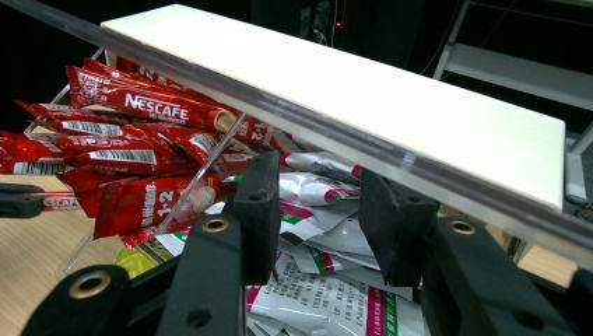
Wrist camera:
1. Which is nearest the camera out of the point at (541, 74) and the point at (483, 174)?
the point at (483, 174)
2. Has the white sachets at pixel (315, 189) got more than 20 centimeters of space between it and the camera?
no
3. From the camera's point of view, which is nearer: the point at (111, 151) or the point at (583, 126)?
the point at (111, 151)
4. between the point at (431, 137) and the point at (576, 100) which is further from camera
the point at (576, 100)
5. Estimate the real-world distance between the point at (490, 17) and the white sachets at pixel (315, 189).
about 191.1 centimeters
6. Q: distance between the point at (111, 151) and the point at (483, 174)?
about 16.9 centimeters
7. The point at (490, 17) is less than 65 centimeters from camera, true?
no
